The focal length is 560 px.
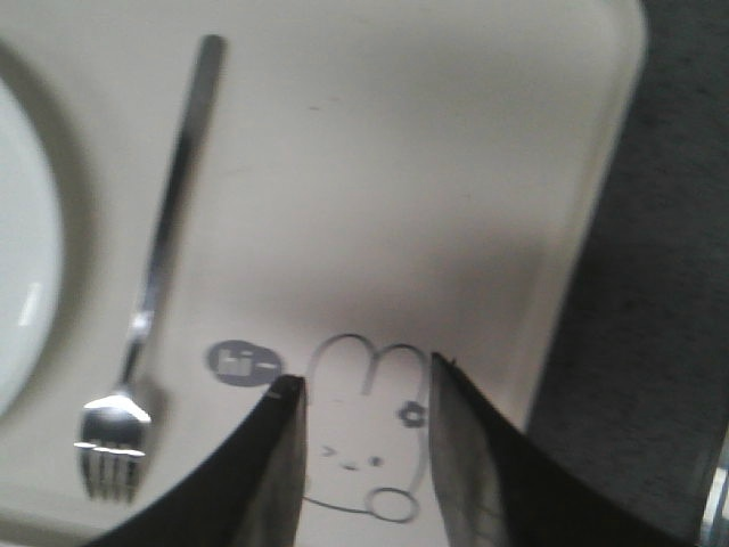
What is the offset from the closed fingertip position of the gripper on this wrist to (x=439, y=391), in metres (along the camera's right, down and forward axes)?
(0.014, -0.004, 0.002)

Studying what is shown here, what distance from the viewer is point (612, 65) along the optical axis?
0.22m

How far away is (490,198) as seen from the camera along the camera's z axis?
223 mm

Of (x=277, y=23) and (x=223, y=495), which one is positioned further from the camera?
(x=277, y=23)

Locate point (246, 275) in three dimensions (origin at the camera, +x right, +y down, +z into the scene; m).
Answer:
(-0.045, 0.006, 0.222)

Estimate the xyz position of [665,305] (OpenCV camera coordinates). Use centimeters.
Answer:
(12.3, 1.8, 22.9)

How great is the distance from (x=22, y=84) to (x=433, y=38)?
0.16 metres

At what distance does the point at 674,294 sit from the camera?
0.751 feet

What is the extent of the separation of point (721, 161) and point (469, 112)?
10.4cm

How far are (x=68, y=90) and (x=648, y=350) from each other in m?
0.25

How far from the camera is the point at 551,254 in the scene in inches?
8.85

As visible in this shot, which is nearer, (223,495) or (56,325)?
(223,495)

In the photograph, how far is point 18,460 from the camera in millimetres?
222

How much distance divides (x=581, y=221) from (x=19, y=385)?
21.9 centimetres

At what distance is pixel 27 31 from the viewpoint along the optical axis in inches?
8.36

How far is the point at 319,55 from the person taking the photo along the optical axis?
8.61 inches

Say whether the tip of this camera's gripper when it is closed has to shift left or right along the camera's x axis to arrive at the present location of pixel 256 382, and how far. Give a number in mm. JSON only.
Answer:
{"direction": "left", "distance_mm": 45}

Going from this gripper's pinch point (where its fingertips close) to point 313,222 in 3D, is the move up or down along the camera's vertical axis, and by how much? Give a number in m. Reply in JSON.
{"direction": "up", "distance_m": 0.047}

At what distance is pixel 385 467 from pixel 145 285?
12.0cm

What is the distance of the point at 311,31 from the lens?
0.716 ft

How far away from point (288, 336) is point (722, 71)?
0.667 feet

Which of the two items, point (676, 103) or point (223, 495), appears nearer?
point (223, 495)

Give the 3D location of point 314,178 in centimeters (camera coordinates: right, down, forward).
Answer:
(-1.8, -3.2, 22.1)

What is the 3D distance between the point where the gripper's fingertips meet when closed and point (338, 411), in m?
0.11

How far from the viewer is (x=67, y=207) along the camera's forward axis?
217 millimetres
